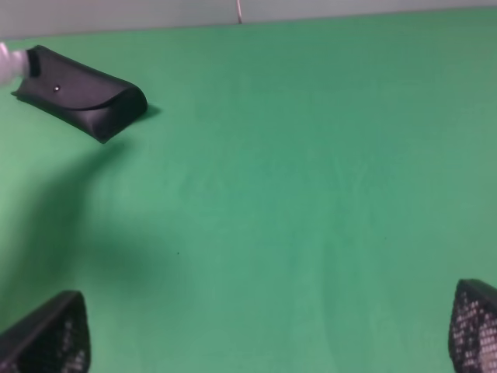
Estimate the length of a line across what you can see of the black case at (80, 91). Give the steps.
True span ≈ 7.0 cm
Endpoints: (66, 121), (92, 68)
Span in pixels = √((92 - 66)² + (121 - 68)²) = 59 px
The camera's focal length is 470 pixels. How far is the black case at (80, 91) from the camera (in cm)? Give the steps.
Depth = focal length · true span / span in pixels = 470 · 7.0 / 59 = 55.8 cm
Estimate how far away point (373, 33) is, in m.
0.613
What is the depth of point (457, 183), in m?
0.439
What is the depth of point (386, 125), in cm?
50.0
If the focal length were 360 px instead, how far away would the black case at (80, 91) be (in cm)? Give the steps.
Depth = focal length · true span / span in pixels = 360 · 7.0 / 59 = 42.7 cm
